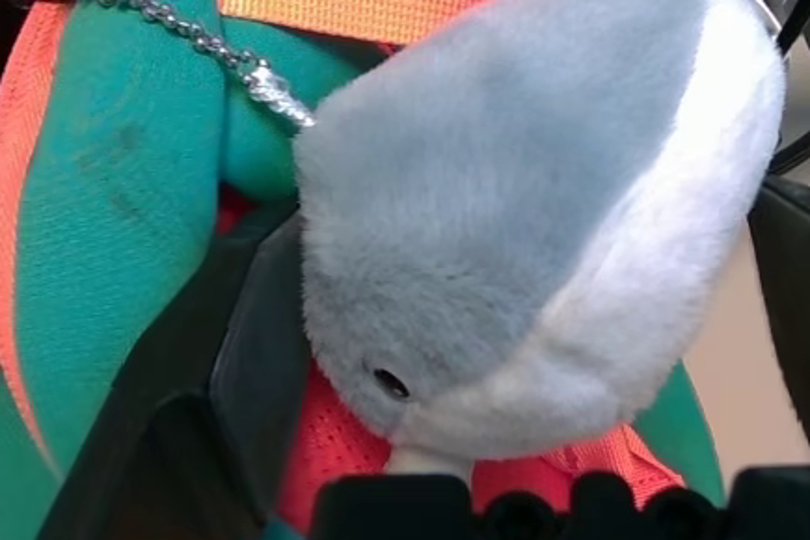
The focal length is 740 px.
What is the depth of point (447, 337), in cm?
10.5
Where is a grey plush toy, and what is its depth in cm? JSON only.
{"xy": [527, 192], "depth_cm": 10.2}
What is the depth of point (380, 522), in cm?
6.3
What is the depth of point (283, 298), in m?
0.102
